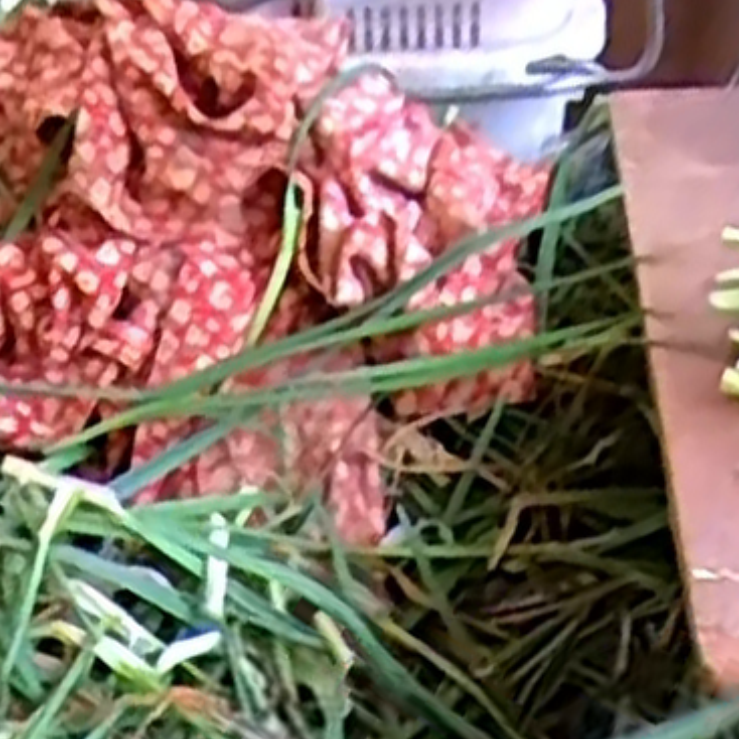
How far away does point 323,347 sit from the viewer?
2.337 ft

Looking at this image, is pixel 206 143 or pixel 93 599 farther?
pixel 206 143

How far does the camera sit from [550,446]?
28.86 inches

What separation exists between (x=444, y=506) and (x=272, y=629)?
0.362ft

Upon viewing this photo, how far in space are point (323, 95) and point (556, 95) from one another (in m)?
0.208

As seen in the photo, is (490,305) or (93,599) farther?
(490,305)

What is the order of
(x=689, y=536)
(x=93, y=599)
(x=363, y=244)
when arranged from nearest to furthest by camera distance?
(x=689, y=536)
(x=93, y=599)
(x=363, y=244)

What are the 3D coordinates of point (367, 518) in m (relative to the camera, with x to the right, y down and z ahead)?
(-0.001, 0.072, 0.698)

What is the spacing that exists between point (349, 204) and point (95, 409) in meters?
0.160

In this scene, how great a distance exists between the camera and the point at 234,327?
70.5cm

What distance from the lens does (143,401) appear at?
27.83 inches

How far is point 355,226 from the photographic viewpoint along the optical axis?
2.281 feet

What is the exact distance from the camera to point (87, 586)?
0.613 meters

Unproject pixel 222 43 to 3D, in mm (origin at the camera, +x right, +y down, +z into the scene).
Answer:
(-73, -162, 740)

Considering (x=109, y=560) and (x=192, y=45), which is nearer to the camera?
(x=109, y=560)

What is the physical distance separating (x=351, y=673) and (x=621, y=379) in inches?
7.85

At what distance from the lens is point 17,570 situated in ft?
2.022

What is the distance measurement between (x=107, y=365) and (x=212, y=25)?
177mm

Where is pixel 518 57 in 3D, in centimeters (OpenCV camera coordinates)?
(9.1, -19.0, 91.6)

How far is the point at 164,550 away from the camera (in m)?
0.645

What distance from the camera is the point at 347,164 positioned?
2.369 feet

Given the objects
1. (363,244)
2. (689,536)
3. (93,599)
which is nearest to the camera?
(689,536)

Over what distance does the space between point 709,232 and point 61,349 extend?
31.6 centimetres
